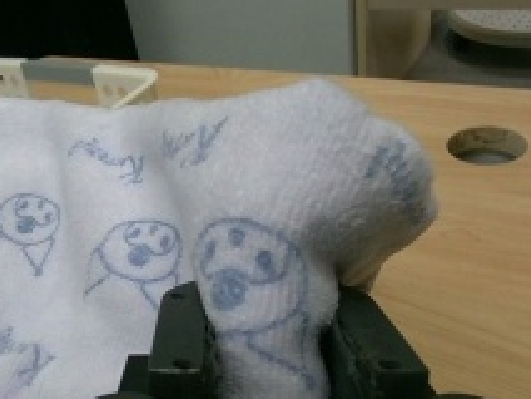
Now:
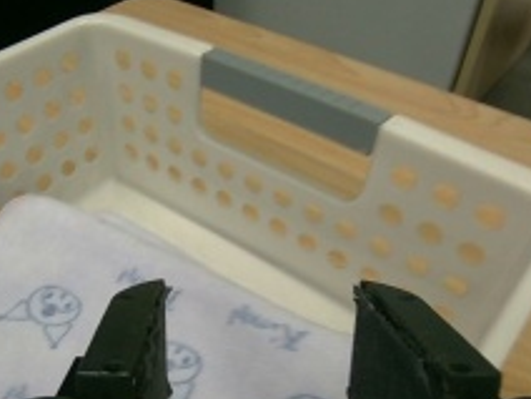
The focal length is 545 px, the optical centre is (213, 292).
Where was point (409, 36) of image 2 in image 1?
[309, 58]
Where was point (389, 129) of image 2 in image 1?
[93, 69]
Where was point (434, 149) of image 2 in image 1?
[109, 71]
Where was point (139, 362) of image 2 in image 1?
on the gripper
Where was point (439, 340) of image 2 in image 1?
on the gripper
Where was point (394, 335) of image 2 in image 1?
on the gripper
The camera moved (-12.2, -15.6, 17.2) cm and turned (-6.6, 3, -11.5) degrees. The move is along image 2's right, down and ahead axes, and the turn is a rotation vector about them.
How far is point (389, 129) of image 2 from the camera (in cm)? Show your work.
Same point in image 1: (93, 69)
Lens distortion: small
Without the rotation = (93, 69) rotated by (6.6, -3, 11.5) degrees = (112, -35)
Parallax in x = 112 - 389 = -277 px
Pixels from centre = 112 - 213 = -101 px
Depth = (focal length * move right - pixels from centre * move ahead) / parallax = (545 * (-12.2) - (-101) * 17.2) / (-277) = (-6649 - (-1737.2)) / (-277) = -4911.8 / (-277) = 17.7 cm
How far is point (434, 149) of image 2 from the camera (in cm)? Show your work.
Same point in image 1: (109, 71)
Lens distortion: small
Without the rotation = (109, 71) rotated by (6.6, -3, 11.5) degrees = (128, -29)
Parallax in x = 128 - 434 = -306 px
Pixels from centre = 128 - 213 = -85 px
Depth = (focal length * move right - pixels from centre * move ahead) / parallax = (545 * (-12.2) - (-85) * 17.2) / (-306) = (-6649 - (-1462)) / (-306) = -5187 / (-306) = 17.0 cm
